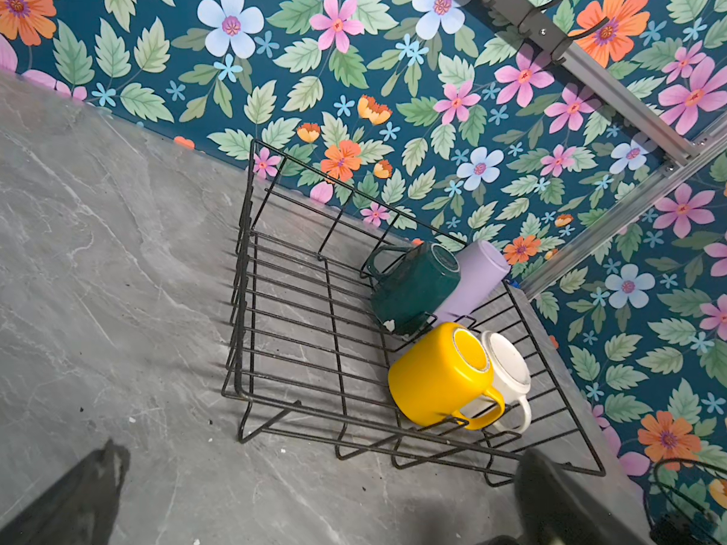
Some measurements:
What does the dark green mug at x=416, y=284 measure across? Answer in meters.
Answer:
0.114
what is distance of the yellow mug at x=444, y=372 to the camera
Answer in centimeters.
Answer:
42.7
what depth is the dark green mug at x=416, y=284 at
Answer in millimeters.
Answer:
518
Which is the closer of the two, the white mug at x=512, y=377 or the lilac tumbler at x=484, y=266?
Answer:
white mug
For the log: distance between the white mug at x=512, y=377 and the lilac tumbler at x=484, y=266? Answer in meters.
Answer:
0.144
